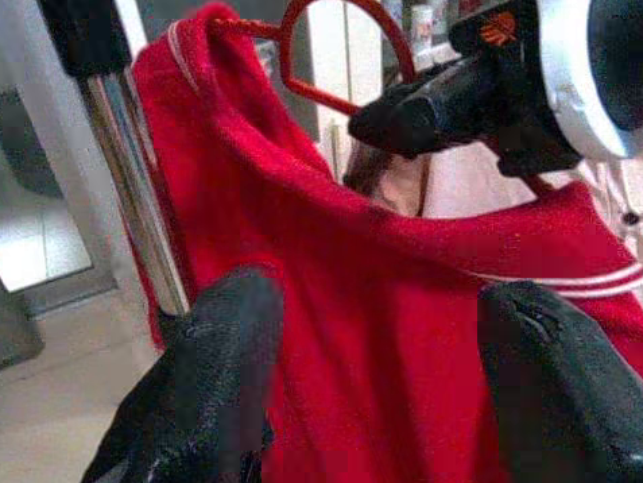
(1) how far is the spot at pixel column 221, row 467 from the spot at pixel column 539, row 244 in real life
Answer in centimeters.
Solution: About 16.6 cm.
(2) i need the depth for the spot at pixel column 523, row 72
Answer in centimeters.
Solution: About 16.1 cm.
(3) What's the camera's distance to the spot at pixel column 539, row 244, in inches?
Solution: About 7.9 in.
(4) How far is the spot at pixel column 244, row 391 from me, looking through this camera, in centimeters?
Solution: About 7.3 cm.
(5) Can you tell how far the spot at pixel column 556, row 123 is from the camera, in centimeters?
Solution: About 16.4 cm.
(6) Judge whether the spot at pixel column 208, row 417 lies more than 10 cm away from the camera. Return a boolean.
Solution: False
